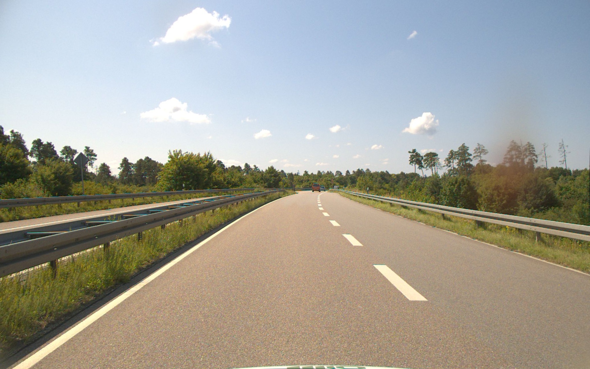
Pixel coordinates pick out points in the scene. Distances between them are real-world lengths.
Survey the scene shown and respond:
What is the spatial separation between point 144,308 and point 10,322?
1518mm

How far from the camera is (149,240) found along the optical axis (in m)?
10.3

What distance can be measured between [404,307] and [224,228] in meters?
11.4

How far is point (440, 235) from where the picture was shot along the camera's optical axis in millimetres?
15970

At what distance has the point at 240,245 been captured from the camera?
1248cm

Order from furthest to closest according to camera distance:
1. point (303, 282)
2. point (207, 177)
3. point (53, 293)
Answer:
point (207, 177), point (303, 282), point (53, 293)

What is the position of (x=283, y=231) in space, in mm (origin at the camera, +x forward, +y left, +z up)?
(16198, 545, -1556)

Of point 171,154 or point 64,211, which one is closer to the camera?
point 64,211

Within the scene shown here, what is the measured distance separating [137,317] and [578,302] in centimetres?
581

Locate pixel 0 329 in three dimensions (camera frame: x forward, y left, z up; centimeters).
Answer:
(467, 281, -132)

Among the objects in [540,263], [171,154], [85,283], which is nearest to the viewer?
[85,283]

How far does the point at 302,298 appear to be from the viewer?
22.3 ft

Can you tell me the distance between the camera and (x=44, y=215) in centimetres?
2001

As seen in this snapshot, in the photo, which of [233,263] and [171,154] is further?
[171,154]

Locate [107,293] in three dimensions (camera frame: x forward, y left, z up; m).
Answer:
(6.75, 2.61, -1.45)

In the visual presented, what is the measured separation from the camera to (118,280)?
24.3 feet

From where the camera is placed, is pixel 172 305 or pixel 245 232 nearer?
pixel 172 305

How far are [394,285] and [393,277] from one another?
790mm

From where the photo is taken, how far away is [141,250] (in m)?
9.37

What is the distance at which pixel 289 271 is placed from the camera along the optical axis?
28.9 feet

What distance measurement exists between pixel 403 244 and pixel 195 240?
18.3ft

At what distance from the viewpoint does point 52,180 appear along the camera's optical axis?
2892 inches

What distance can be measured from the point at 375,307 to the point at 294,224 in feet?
42.1
